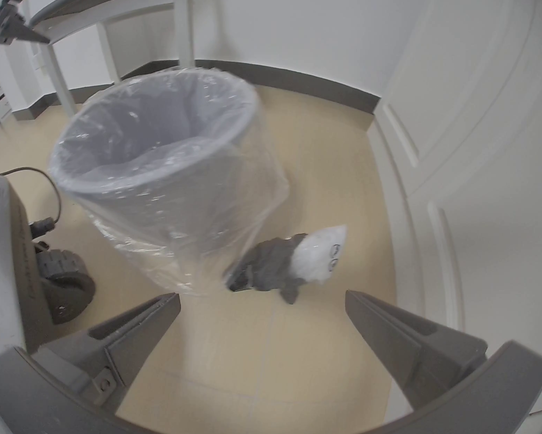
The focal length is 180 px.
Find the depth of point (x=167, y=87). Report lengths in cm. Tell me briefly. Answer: I'd estimate 19.6 centimeters.
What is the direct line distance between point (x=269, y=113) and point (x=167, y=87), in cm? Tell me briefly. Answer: Straight line: 45.4 centimeters.
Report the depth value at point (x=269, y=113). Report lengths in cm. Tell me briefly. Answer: Depth: 58.5 centimeters.
